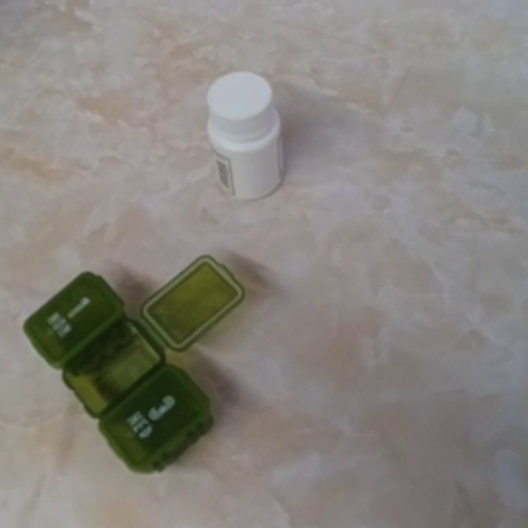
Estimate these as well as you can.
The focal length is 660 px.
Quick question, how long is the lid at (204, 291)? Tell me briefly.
The length of the lid at (204, 291) is about 4.0 centimeters.
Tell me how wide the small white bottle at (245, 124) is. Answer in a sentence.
A grasp on the small white bottle at (245, 124) requires a jaw opening of about 3.2 centimeters.
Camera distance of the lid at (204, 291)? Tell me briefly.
The camera depth at the lid at (204, 291) is 28.3 centimeters.
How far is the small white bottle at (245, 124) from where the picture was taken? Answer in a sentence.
From where the picture was taken, the small white bottle at (245, 124) is about 27.8 centimeters away.
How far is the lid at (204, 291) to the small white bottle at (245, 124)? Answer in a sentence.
The real-world distance between the lid at (204, 291) and the small white bottle at (245, 124) is approximately 7.4 centimeters.
